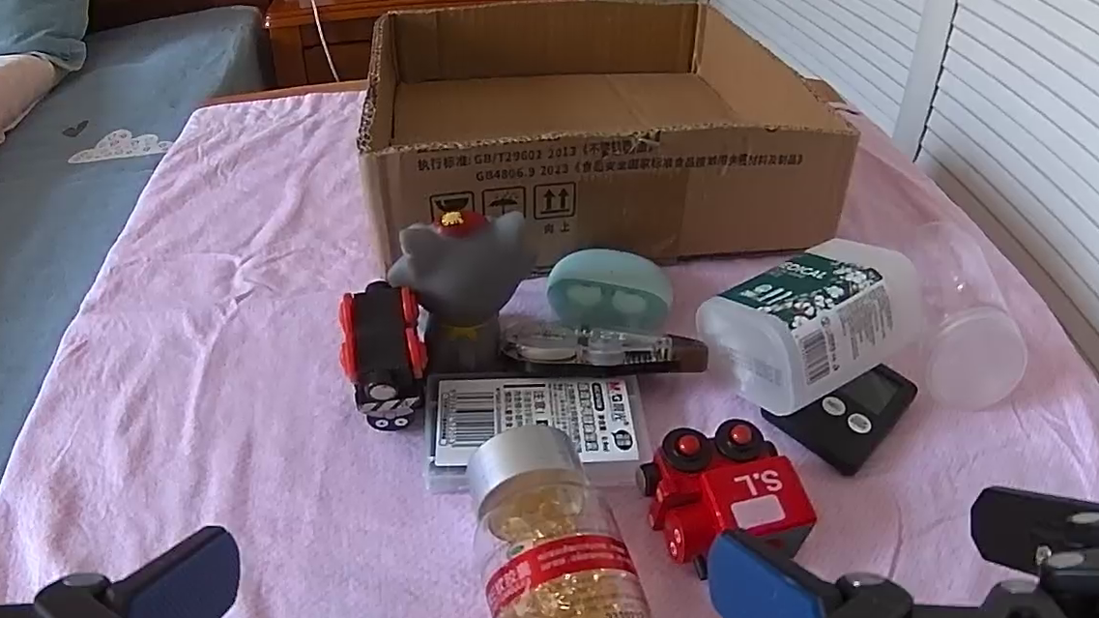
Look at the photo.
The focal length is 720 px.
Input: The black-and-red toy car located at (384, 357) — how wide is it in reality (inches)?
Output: Maybe 1.2 in.
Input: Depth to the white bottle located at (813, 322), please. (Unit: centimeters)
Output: The depth is 24.7 cm.
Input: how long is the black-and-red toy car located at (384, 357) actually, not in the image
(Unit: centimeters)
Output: 5.9 cm.
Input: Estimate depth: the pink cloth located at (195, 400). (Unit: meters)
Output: I'd estimate 0.306 m.
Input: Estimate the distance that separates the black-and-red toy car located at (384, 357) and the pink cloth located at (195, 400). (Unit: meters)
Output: Close to 0.105 m.
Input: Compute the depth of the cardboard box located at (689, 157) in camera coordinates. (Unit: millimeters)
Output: The cardboard box located at (689, 157) sits about 316 mm away.
